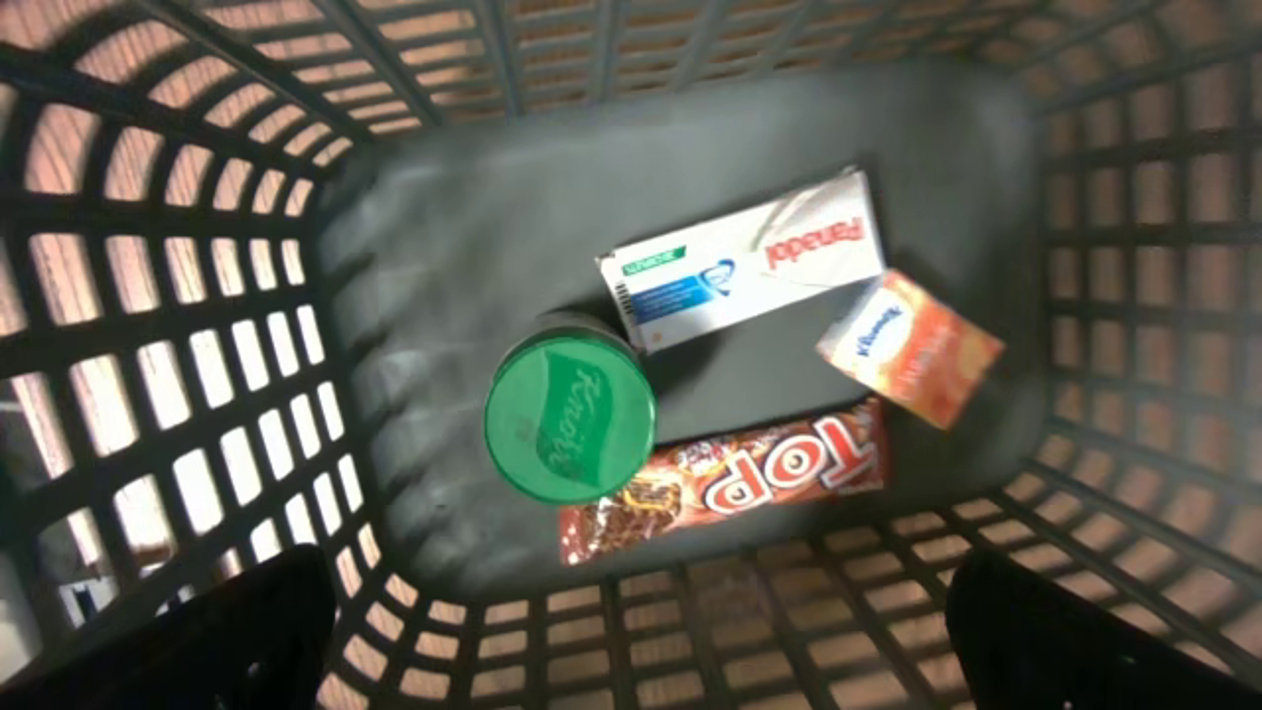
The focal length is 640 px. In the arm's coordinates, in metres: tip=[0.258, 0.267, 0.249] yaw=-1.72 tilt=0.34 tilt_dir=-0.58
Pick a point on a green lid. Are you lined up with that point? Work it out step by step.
Green lid: pixel (572, 405)
Where the gripper would land: (581, 406)
Gap right in the picture: about -0.002 m
Gap up in the picture: about 0.001 m
Picture right, in the arm's axes = (cos(yaw), sin(yaw)) = (cos(-1.72), sin(-1.72)) = (-0.149, -0.989)
Picture up, in the arm's axes = (-sin(yaw), cos(yaw)) = (0.989, -0.149)
Move = gap right * picture right + gap up * picture up = -0.002 * (-0.149, -0.989) + 0.001 * (0.989, -0.149) = (0.001, 0.002) m
Goal = tip + move = (0.258, 0.267) + (0.001, 0.002) = (0.259, 0.269) m
Distance to move = sqrt(0.001^2 + 0.002^2) = 0.002 m
Lined up (within 0.02 m)? 0.002 < 0.02, so yes
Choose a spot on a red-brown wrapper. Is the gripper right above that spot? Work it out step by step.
Red-brown wrapper: pixel (809, 460)
Where the gripper would land: (581, 406)
Gap right in the picture: about 0.120 m
Gap up in the picture: about -0.051 m
Picture right, in the arm's axes = (cos(yaw), sin(yaw)) = (cos(-1.72), sin(-1.72)) = (-0.149, -0.989)
Picture up, in the arm's axes = (-sin(yaw), cos(yaw)) = (0.989, -0.149)
Move = gap right * picture right + gap up * picture up = 0.120 * (-0.149, -0.989) + (-0.051) * (0.989, -0.149) = (-0.068, -0.111) m
Goal = tip + move = (0.258, 0.267) + (-0.068, -0.111) = (0.190, 0.156) m
Distance to move = sqrt((-0.068)^2 + (-0.111)^2) = 0.130 m
Lined up (within 0.02 m)? 0.130 >= 0.02, so no
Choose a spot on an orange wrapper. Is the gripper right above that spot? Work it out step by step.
Orange wrapper: pixel (904, 346)
Where the gripper would land: (581, 406)
Gap right in the picture: about 0.160 m
Gap up in the picture: about 0.008 m
Picture right, in the arm's axes = (cos(yaw), sin(yaw)) = (cos(-1.72), sin(-1.72)) = (-0.149, -0.989)
Picture up, in the arm's axes = (-sin(yaw), cos(yaw)) = (0.989, -0.149)
Move = gap right * picture right + gap up * picture up = 0.160 * (-0.149, -0.989) + 0.008 * (0.989, -0.149) = (-0.016, -0.159) m
Goal = tip + move = (0.258, 0.267) + (-0.016, -0.159) = (0.242, 0.108) m
Distance to move = sqrt((-0.016)^2 + (-0.159)^2) = 0.160 m
Lined up (within 0.02 m)? 0.160 >= 0.02, so no
